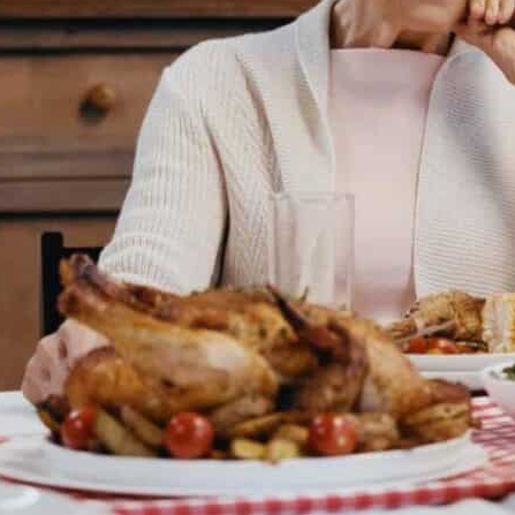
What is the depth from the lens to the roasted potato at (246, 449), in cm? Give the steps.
Opposite edges: (230, 447), (267, 451)
Actual size parallel to the image plane ~ 2.2 cm
Size in the image = sqrt((267 - 230)**2 + (451 - 447)**2) = 37 px
Focal length ~ 3280 px
Distance from the camera = focal length * actual size / size in the image = 3280 * 2.2 / 37 = 195.0 cm
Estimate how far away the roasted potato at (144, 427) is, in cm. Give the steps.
Opposite edges: (118, 412), (164, 441)
Actual size parallel to the image plane ~ 3.2 cm
Size in the image = sqrt((164 - 118)**2 + (441 - 412)**2) = 54 px
Distance from the camera = focal length * actual size / size in the image = 3280 * 3.2 / 54 = 194.4 cm
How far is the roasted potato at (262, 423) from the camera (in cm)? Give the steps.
Opposite edges: (229, 431), (287, 416)
Actual size parallel to the image plane ~ 3.6 cm
Size in the image = sqrt((287 - 229)**2 + (431 - 416)**2) = 60 px
Distance from the camera = focal length * actual size / size in the image = 3280 * 3.6 / 60 = 196.8 cm
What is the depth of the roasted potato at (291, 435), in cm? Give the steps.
Opposite edges: (272, 433), (308, 438)
Actual size parallel to the image plane ~ 2.2 cm
Size in the image = sqrt((308 - 272)**2 + (438 - 433)**2) = 36 px
Distance from the camera = focal length * actual size / size in the image = 3280 * 2.2 / 36 = 200.4 cm
